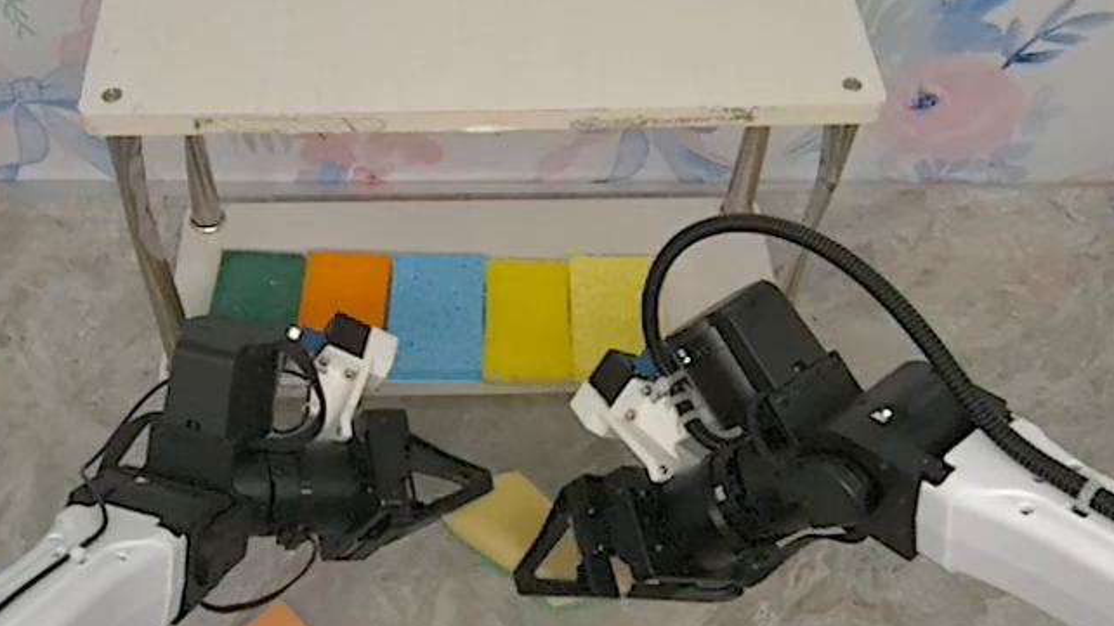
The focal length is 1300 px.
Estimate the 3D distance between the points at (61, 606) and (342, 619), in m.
0.42
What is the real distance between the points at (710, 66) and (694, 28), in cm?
4.3
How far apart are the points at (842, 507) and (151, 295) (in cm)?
53.8
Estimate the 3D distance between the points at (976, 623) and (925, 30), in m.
0.51
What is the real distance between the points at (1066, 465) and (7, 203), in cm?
98.6
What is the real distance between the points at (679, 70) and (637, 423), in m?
0.23
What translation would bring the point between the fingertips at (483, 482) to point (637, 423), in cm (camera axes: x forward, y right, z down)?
-7.6, 9.1, -4.4
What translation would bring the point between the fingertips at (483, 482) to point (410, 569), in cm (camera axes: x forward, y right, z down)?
14.2, -5.4, 8.3
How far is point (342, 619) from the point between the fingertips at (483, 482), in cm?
19.4
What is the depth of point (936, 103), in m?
1.20
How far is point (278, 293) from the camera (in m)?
1.04
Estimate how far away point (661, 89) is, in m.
0.81
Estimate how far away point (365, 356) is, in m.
0.82
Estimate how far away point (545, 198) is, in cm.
124.1
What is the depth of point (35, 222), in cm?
121.6
